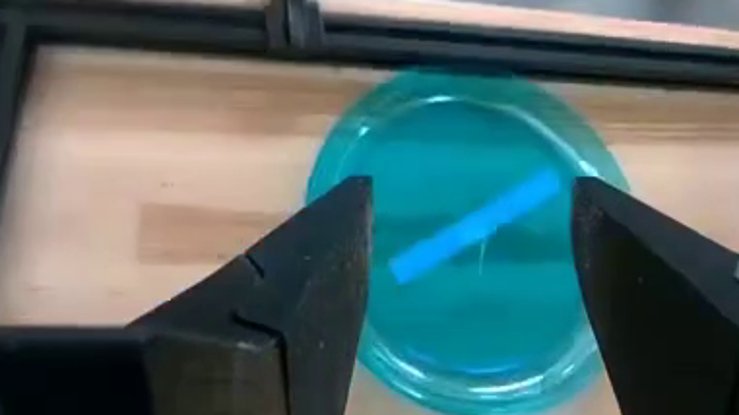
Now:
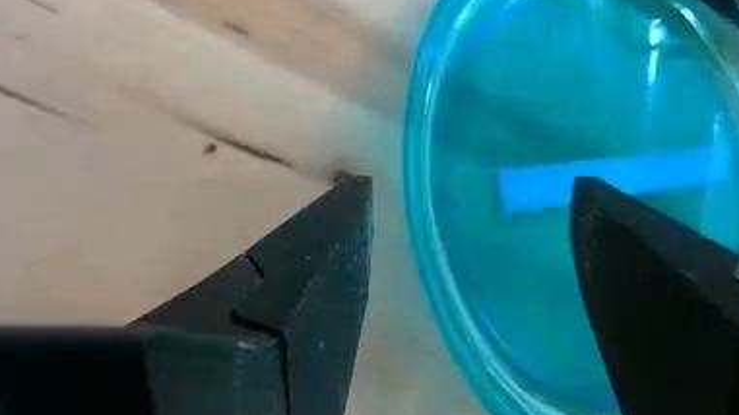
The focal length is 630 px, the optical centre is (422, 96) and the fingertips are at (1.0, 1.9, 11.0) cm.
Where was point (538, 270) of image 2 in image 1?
[445, 310]
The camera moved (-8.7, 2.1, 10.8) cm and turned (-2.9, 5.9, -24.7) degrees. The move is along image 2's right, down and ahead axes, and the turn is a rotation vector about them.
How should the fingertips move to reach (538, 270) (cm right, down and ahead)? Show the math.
Same point in image 1: (445, 310)
Lens distortion: small
Without the rotation = (445, 310) rotated by (2.9, -5.9, 24.7) degrees = (298, 254)
Disparity in x = 298 − 538 = -240 px
Pixels from centre = 298 − 422 = -124 px
Depth = (focal length × move right − pixels from centre × move ahead) / disparity = (630 × (-8.7) − (-124) × 10.8) / (-240) = (-5481 − (-1339.2)) / (-240) = -4141.8 / (-240) = 17.3 cm
Right of the camera = (x − centre x) × depth / focal length = (538 − 422) × 17.3 / 630 = 3.2 cm
Down from the camera = (y − centre y) × depth / focal length = (270 − 96) × 17.3 / 630 = 4.8 cm
From the fingertips = (right, down, depth) − fingertips = (3.2, 4.8, 17.3) − (1.0, 1.9, 11.0) = (2.2, 2.9, 6.3) cm
Between the fingers? no
